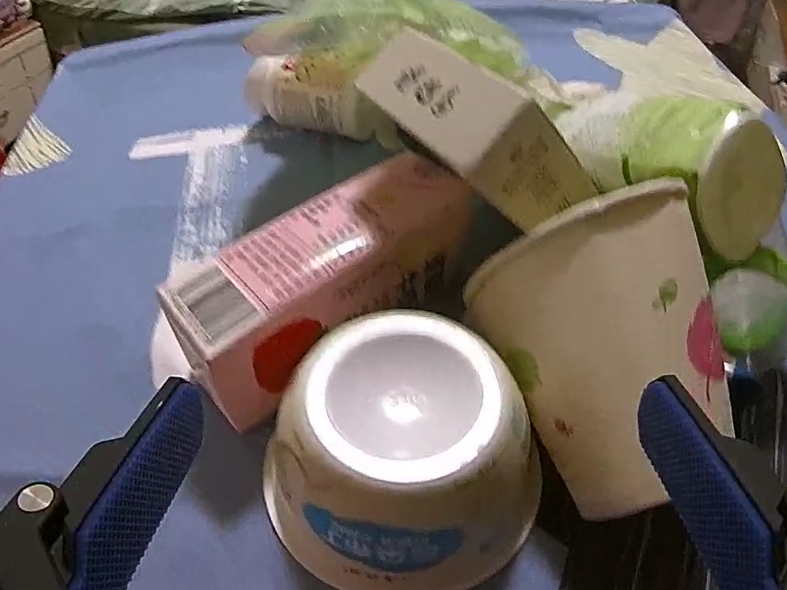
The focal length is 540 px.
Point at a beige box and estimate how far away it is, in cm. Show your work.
Pixel: (480, 127)
Endpoints: (450, 168), (517, 86)
Size in the image = √((517 - 450)² + (168 - 86)²) = 106 px
True size ≈ 3.1 cm
Depth = focal length × true size / size in the image = 540 × 3.1 / 106 = 15.8 cm
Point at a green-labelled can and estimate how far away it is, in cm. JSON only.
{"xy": [731, 180], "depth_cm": 15.6}
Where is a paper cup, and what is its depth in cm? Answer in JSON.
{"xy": [601, 336], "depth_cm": 13.3}
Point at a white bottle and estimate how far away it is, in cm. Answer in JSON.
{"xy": [315, 97], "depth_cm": 29.5}
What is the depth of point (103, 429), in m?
0.172
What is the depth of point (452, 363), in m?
0.141
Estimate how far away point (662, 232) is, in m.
0.133
